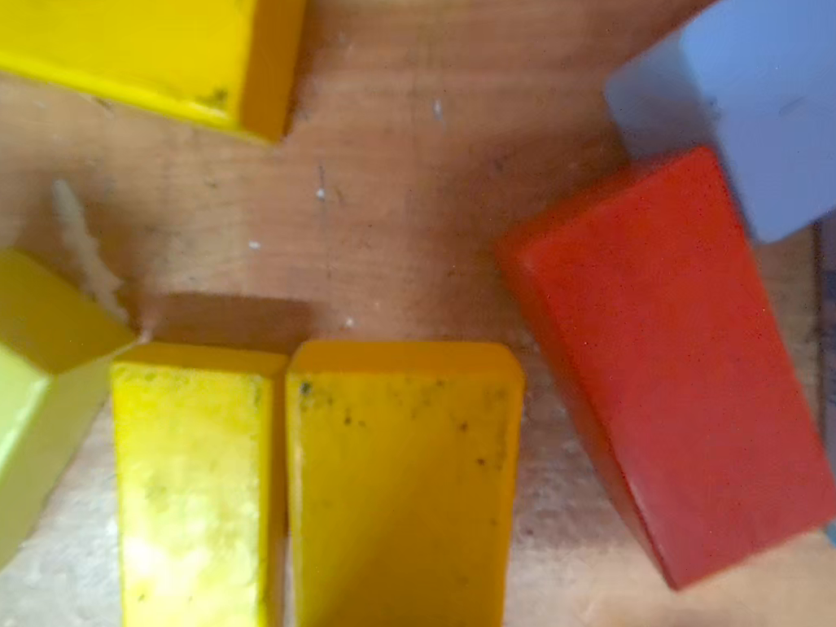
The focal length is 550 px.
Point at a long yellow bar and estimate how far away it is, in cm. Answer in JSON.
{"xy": [403, 417], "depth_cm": 6.9}
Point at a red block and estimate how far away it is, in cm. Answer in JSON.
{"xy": [631, 274], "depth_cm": 7.8}
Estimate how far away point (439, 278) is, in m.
0.11
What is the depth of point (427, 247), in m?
0.11
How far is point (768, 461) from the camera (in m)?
0.08
